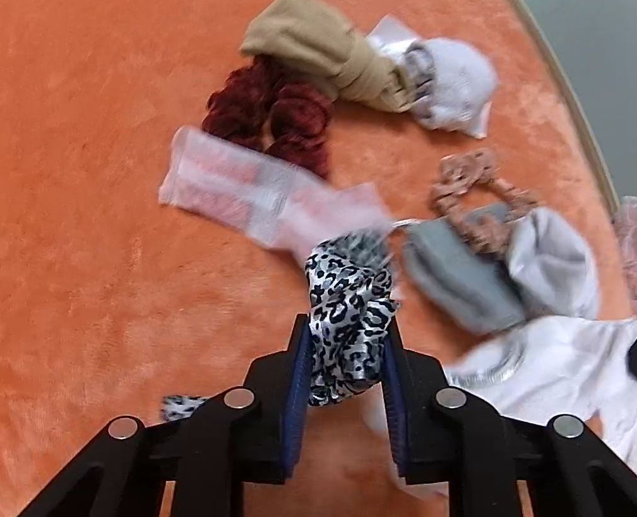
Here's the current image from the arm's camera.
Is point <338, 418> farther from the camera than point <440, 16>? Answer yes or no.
No.
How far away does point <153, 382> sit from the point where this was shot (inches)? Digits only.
6.1
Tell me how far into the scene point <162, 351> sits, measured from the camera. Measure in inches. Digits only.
6.3
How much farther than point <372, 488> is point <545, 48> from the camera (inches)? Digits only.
41.3
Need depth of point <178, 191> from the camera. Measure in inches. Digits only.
7.1
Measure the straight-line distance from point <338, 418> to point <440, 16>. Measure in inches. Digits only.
13.8
